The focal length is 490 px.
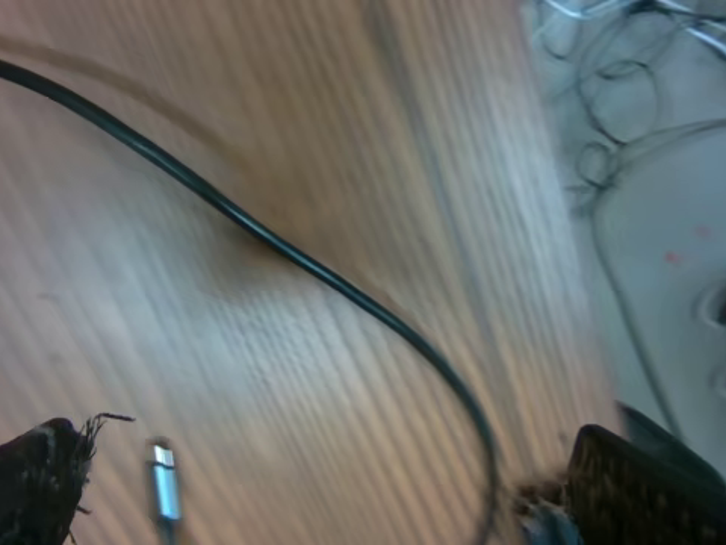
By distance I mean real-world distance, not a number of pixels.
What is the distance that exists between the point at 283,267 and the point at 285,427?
6.7 centimetres

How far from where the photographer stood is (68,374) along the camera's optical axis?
0.18 meters

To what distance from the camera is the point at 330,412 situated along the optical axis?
199 mm

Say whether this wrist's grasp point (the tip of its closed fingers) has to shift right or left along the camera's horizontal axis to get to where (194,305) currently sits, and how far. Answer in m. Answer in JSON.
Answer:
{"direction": "left", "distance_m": 0.057}

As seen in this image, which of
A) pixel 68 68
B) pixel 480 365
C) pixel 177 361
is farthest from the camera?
pixel 480 365

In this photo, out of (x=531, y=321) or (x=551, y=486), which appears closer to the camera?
(x=531, y=321)

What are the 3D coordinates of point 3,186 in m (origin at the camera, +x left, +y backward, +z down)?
(0.124, -0.160, -0.029)

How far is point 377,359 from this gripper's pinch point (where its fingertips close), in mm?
103

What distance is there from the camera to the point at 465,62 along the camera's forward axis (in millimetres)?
175

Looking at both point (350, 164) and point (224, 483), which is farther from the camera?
point (224, 483)

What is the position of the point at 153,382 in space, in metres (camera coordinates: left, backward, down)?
(0.081, -0.185, 0.042)

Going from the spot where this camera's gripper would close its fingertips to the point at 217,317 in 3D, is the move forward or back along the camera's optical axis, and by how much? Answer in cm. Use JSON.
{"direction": "forward", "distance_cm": 8.8}

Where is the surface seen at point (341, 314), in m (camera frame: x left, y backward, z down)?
(0.009, -0.190, 0.016)

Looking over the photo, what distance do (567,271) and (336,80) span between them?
0.12m

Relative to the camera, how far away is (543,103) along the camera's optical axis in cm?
18.2

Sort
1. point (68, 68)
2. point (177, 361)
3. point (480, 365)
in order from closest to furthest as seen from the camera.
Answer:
point (68, 68) → point (177, 361) → point (480, 365)

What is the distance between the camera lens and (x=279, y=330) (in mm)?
188

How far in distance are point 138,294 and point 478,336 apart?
0.436 ft

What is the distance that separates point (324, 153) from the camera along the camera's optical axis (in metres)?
0.17

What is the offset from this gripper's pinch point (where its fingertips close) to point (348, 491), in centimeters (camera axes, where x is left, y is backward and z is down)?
(0.1, -11.5, 5.9)

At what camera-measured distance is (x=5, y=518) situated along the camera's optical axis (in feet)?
0.23

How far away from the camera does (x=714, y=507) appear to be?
6.6cm

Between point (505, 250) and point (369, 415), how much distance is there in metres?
0.09

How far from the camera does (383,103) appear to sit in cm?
17.4

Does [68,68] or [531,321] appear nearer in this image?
[68,68]

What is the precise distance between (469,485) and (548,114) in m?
0.16

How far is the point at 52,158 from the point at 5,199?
2.2cm
